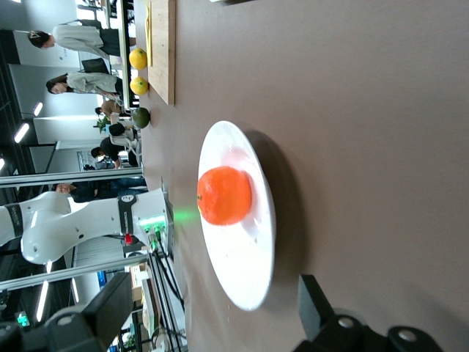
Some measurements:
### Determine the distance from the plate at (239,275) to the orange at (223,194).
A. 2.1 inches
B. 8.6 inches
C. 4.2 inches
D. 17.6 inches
C. 4.2 inches

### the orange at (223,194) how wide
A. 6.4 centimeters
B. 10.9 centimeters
A. 6.4 centimeters

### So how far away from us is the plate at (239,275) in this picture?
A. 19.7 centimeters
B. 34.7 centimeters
B. 34.7 centimeters

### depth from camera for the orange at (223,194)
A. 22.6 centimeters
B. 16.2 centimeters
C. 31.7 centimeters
C. 31.7 centimeters

